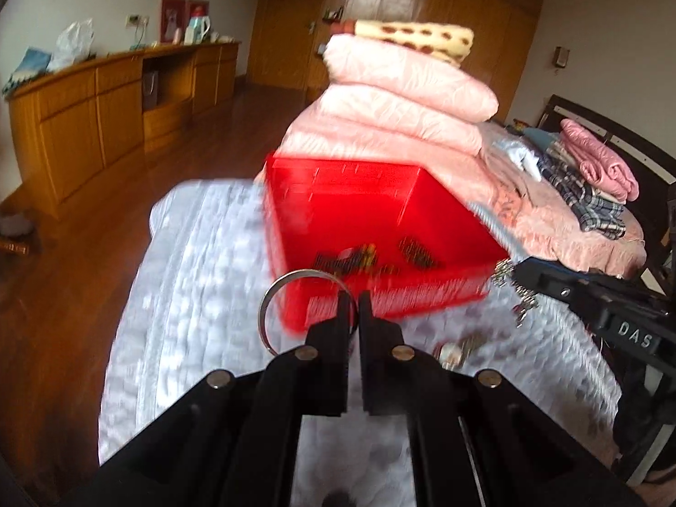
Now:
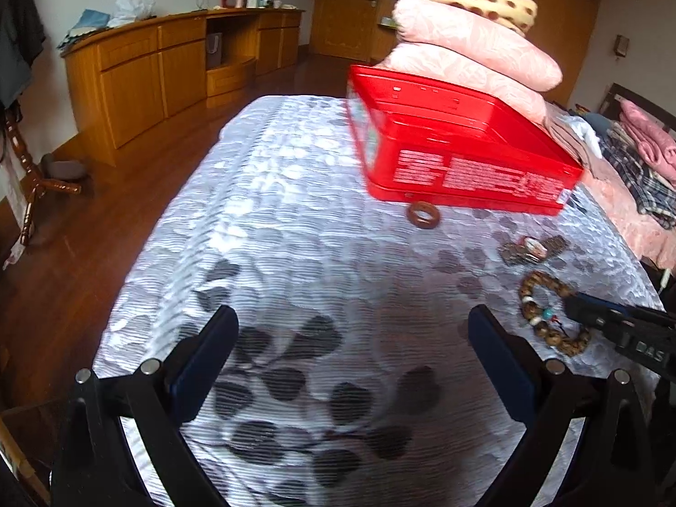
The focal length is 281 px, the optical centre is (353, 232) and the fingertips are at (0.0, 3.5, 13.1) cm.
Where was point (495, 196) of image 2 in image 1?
[411, 311]
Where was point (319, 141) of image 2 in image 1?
[236, 259]
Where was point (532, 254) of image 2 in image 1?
[448, 361]
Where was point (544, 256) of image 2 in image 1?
[460, 361]
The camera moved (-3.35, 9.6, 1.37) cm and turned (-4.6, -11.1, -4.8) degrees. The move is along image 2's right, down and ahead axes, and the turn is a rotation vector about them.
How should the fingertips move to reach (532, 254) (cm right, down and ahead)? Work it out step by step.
In image 1: (448, 361)
Lens distortion: too large to triangulate
Estimated depth ~ 20.6 cm
Right of the camera ~ 15.5 cm
Down from the camera ~ 1.9 cm
Offset = (right, down, depth) - fingertips = (15.5, 1.9, 20.6) - (0.0, 3.5, 13.1) = (15.5, -1.6, 7.5) cm
Between the fingers? no
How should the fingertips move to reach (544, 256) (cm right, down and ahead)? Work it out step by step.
In image 1: (460, 361)
Lens distortion: too large to triangulate
Estimated depth ~ 20.7 cm
Right of the camera ~ 16.9 cm
Down from the camera ~ 2.2 cm
Offset = (right, down, depth) - fingertips = (16.9, 2.2, 20.7) - (0.0, 3.5, 13.1) = (16.9, -1.3, 7.6) cm
Between the fingers? no
